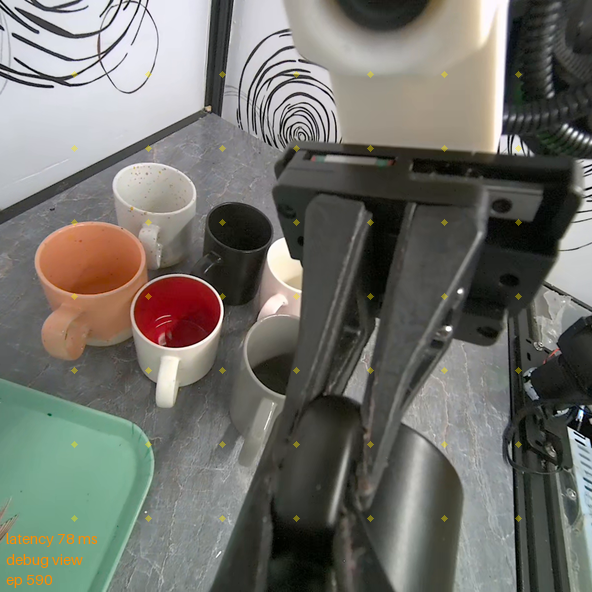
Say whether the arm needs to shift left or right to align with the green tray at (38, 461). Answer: Left.
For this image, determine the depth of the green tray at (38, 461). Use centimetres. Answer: Around 28.3 cm.
